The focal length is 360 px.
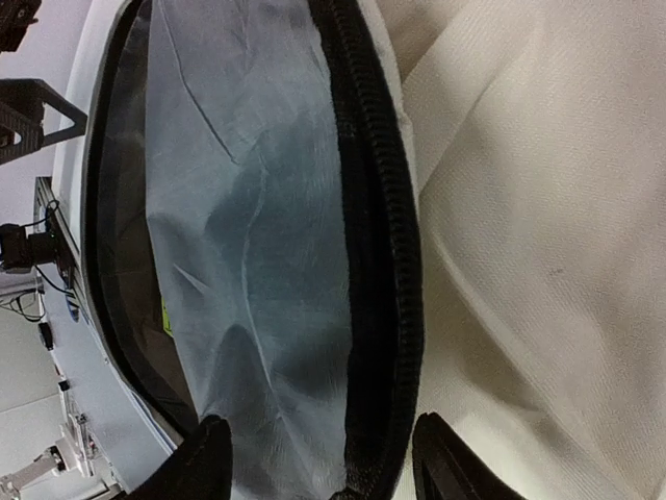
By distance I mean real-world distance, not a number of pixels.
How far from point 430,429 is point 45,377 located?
6.915ft

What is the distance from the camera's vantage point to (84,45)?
48.6 cm

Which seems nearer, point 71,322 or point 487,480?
point 487,480

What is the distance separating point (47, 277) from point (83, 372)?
0.248 m

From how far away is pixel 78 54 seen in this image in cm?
50.4

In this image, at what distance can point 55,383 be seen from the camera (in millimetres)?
1474

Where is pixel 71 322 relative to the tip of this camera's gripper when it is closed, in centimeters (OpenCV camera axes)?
(-53.9, 9.9, 52.3)

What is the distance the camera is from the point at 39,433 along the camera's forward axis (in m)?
1.382

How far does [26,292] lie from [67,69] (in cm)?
58.7

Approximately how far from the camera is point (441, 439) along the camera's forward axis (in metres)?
0.075

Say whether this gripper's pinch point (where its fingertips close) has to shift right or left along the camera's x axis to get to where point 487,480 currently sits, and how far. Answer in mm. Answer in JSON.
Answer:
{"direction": "right", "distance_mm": 30}

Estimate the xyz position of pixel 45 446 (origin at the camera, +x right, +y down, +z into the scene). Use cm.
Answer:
(-161.5, 112.4, 141.1)

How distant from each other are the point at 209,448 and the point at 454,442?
5.9cm

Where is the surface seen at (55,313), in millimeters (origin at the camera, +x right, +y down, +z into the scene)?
(-661, 152, 699)

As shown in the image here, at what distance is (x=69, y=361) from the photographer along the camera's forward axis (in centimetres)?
70.2

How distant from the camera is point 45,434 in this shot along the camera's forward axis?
1413 millimetres

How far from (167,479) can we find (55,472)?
1313 mm

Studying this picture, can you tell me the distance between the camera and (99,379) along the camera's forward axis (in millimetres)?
561

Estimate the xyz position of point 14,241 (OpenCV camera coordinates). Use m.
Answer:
(-0.566, -0.018, 0.482)

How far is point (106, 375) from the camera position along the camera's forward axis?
20.73 inches

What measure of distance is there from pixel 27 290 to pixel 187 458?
1.011m
